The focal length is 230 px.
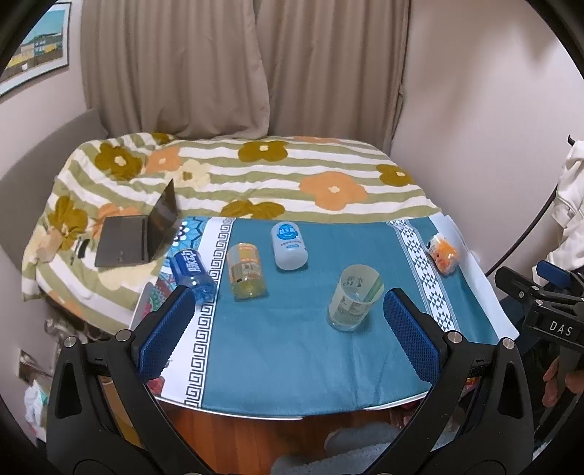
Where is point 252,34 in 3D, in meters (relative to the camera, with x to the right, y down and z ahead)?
(-0.208, -1.018, 0.876)

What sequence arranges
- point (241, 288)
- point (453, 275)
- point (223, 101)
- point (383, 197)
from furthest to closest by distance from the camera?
point (223, 101)
point (383, 197)
point (453, 275)
point (241, 288)

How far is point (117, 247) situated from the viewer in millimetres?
622

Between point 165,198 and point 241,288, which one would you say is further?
point 165,198

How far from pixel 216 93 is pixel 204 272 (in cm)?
125.3

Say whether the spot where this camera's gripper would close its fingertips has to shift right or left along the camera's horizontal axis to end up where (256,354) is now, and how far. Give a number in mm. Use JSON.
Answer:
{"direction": "left", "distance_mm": 51}

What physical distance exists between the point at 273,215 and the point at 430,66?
1242 millimetres

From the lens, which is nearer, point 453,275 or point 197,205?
point 453,275

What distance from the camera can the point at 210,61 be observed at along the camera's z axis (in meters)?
1.011

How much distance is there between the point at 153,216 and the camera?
79.1cm

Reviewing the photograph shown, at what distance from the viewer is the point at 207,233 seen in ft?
1.564

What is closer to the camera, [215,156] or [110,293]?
[110,293]

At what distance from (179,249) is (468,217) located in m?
1.146

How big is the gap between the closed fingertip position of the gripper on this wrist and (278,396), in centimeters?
23.9

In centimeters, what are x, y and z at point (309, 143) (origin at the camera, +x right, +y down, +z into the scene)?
(10.9, -47.0, 124.3)

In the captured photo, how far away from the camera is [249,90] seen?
1.129 m

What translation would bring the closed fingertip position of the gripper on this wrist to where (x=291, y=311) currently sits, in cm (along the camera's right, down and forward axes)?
(0.1, 11.1, 22.8)

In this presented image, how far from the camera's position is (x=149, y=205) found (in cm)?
83.6

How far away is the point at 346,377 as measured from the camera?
27.2cm

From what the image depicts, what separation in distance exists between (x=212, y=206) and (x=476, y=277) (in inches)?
34.58

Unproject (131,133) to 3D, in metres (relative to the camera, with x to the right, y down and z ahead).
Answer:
(-1.116, -0.635, 1.192)

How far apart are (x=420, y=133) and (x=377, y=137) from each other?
16.15 inches

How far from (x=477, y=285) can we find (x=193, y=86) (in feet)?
5.200

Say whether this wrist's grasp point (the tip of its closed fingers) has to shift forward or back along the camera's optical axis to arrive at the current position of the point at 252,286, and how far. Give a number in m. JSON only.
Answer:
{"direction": "forward", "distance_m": 0.222}

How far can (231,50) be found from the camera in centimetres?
97.0

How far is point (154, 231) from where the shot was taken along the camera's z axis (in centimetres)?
73.3

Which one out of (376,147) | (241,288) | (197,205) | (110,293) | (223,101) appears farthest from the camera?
(376,147)
